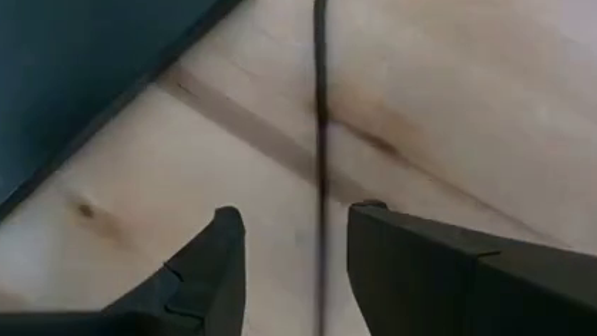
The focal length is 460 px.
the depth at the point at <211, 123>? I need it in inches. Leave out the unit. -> 4.7
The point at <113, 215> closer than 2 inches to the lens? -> no
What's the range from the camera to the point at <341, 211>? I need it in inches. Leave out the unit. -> 4.6
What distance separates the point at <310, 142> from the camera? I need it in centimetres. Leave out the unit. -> 11.3
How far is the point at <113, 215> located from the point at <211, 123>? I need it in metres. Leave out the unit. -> 0.048
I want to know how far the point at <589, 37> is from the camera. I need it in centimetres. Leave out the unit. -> 9.1
